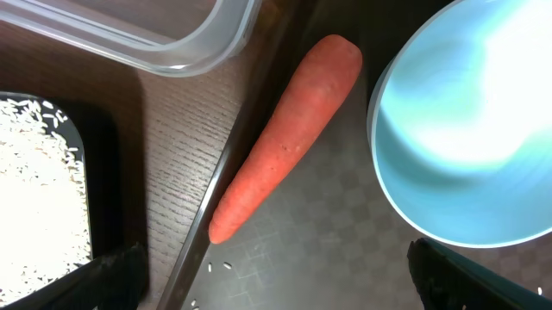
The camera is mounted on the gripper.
Question: Seen from my wrist camera, is the short orange carrot above or below my line, and how far?
Answer: up by 1.4cm

Question: You're trying to reach the small pale-blue bowl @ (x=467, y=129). Move left or right?
[a] right
[b] left
Answer: [a]

Question: How much do the fingers need to go left or right to get in line with the short orange carrot?
Answer: right by 0.4cm

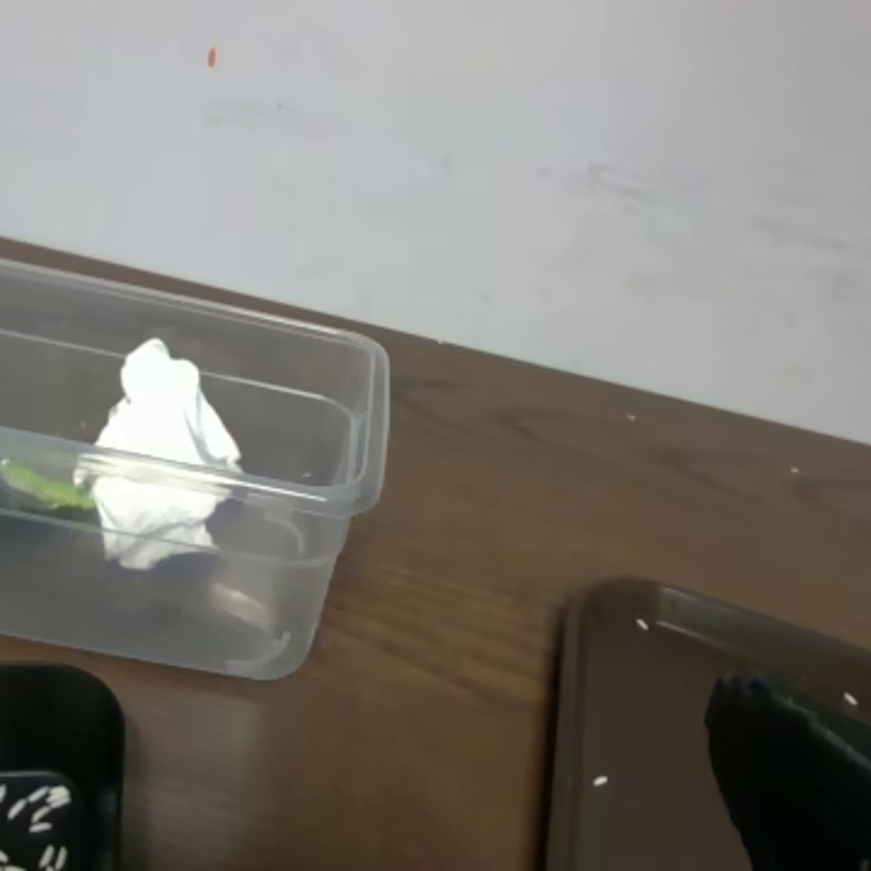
Question: You're trying to reach the tub @ (x=286, y=569). Move left or right?
[a] right
[b] left
Answer: [b]

